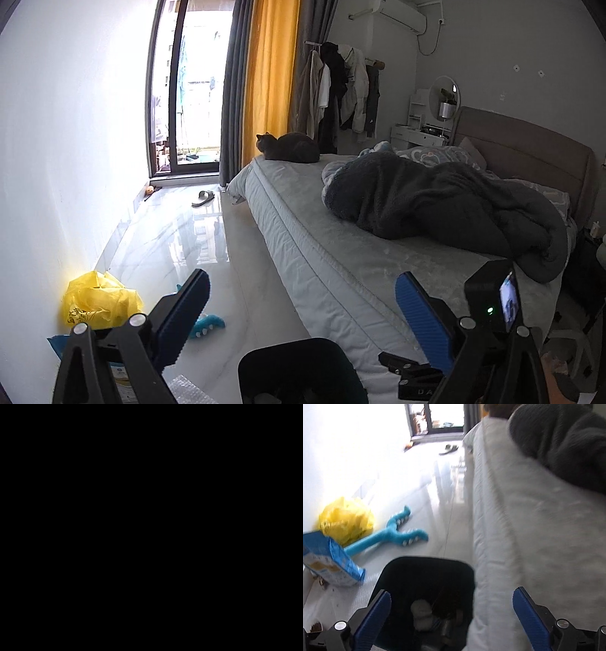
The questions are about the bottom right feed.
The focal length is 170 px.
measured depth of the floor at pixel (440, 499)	103.0 cm
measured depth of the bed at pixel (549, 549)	17.6 cm
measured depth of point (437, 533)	83.1 cm
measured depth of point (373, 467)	128.2 cm
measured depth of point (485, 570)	24.0 cm
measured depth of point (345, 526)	75.6 cm
